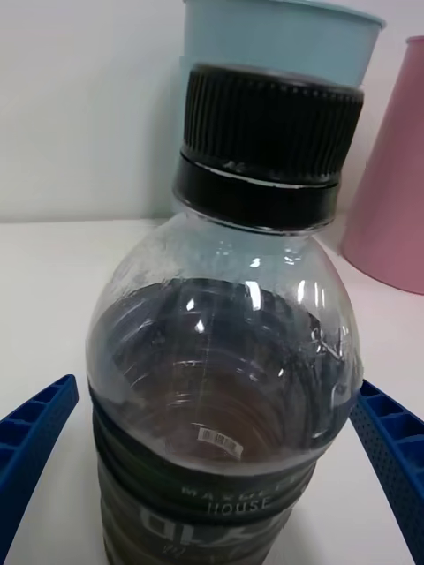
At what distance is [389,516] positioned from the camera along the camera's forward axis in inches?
6.83

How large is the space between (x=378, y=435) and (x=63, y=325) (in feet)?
0.752

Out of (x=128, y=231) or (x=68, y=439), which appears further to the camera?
(x=128, y=231)

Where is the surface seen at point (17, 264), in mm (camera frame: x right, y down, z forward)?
(-184, -19, 328)

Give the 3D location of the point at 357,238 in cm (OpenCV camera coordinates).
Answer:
(17.0, -5.3, 40.1)

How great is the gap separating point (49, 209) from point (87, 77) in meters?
0.151

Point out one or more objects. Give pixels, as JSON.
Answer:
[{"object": "bottle", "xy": [220, 354]}]

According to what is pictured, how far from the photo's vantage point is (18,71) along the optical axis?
1.081 feet

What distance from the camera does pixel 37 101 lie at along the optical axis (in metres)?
0.347

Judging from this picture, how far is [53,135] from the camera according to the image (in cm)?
36.8

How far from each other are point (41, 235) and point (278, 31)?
30.0 centimetres

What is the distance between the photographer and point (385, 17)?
1.332ft

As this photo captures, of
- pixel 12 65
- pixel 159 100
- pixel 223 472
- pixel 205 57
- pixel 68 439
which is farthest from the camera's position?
pixel 159 100

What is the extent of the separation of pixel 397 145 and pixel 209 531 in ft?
1.207

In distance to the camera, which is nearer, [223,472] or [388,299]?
[223,472]

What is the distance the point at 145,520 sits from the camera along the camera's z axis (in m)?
0.087

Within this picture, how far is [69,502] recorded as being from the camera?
0.539ft

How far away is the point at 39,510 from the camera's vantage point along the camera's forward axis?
16.1 centimetres
